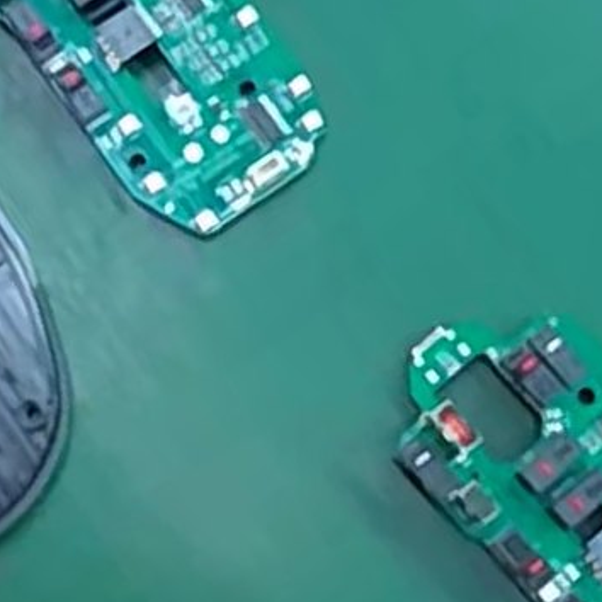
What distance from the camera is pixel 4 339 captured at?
0.878ft

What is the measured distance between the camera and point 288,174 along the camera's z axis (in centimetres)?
27.7

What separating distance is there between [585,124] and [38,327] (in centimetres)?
28.8

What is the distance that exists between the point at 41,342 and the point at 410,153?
26.1cm

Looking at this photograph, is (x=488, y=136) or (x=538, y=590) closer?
(x=538, y=590)

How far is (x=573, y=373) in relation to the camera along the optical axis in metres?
0.262

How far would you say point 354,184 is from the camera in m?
0.510

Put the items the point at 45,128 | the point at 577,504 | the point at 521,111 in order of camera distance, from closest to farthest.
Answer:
1. the point at 577,504
2. the point at 45,128
3. the point at 521,111

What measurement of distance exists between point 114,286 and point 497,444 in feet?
0.281

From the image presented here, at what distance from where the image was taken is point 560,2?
0.473 meters

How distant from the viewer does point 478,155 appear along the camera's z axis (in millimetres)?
502

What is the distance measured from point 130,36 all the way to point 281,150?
0.041m

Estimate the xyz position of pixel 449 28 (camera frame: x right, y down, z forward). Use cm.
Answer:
(5.4, -9.8, 47.8)

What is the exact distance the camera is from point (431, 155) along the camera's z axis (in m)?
0.505

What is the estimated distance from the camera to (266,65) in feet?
0.928

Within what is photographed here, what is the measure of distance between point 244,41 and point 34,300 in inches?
2.81

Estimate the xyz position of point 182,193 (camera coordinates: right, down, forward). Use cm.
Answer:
(-2.5, -2.2, 27.4)

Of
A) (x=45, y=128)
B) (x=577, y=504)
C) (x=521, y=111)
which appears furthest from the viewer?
(x=521, y=111)

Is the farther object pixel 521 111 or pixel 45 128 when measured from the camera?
pixel 521 111

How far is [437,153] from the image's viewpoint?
50.5 cm

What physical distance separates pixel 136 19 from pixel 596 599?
15.3 cm

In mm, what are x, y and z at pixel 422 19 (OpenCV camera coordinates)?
(44, -101, 475)

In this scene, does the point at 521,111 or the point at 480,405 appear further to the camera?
the point at 521,111
